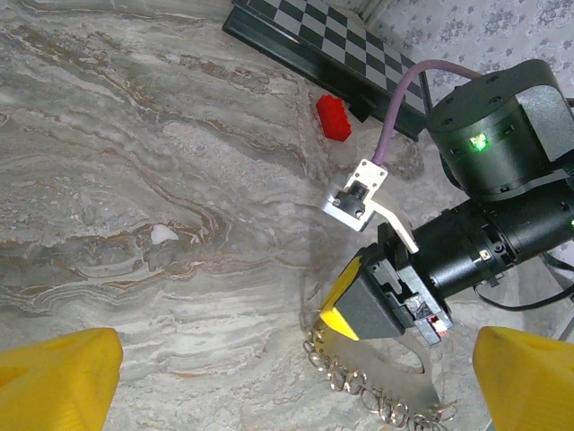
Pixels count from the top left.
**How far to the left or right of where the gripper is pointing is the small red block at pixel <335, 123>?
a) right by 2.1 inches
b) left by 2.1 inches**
a

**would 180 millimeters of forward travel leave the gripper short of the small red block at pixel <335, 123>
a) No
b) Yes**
b

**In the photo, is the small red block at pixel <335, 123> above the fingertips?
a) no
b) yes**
b

